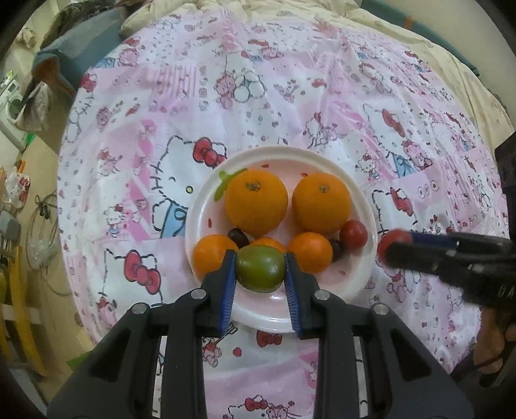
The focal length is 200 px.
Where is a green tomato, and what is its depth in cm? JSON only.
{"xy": [260, 265], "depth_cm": 10.6}
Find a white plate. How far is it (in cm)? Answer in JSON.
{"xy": [264, 312], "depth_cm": 16.7}
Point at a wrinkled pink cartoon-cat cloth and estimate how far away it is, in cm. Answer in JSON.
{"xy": [199, 88], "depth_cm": 27.7}
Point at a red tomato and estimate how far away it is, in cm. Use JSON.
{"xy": [353, 234], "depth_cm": 18.2}
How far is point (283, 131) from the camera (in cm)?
24.6
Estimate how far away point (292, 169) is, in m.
0.228
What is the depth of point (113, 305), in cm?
14.5
